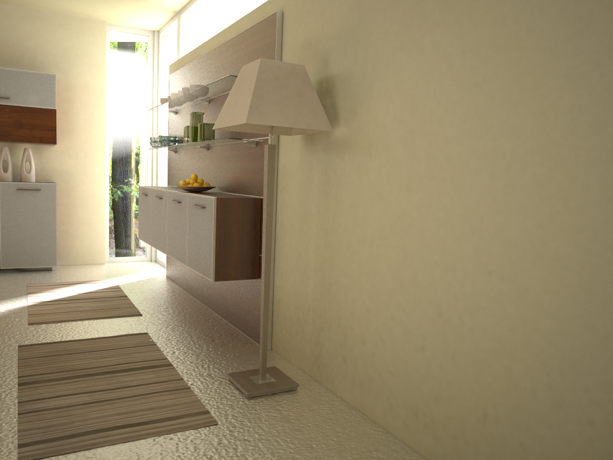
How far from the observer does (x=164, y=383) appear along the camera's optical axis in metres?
3.00

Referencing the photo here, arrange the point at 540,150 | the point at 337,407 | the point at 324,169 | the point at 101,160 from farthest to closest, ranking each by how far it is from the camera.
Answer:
the point at 101,160
the point at 324,169
the point at 337,407
the point at 540,150

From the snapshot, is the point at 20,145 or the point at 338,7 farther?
the point at 20,145

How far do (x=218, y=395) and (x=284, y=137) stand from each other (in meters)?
1.64

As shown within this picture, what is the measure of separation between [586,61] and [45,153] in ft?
20.1

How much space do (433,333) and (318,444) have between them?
73 cm

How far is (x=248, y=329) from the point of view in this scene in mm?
3929

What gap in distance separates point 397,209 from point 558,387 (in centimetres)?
102

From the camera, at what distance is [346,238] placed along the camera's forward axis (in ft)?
9.24

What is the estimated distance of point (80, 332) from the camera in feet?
12.7

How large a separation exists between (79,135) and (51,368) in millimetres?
4042

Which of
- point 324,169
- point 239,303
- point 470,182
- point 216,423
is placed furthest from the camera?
point 239,303

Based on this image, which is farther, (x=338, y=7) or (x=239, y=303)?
(x=239, y=303)

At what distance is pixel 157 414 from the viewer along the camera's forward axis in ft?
8.55

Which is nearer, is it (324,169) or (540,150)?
(540,150)

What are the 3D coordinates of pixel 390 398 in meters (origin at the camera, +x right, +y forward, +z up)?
(0.39, 2.51, -0.80)

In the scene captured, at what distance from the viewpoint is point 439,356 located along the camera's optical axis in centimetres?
221

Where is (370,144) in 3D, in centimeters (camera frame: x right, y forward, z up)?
(32, 262, 42)

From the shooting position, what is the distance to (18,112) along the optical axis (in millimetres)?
5833

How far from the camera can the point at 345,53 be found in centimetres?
281

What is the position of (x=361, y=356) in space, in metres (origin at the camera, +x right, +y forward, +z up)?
(0.28, 2.71, -0.65)

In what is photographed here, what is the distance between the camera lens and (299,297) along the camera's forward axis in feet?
10.8

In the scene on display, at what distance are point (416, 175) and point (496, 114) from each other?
0.48 m
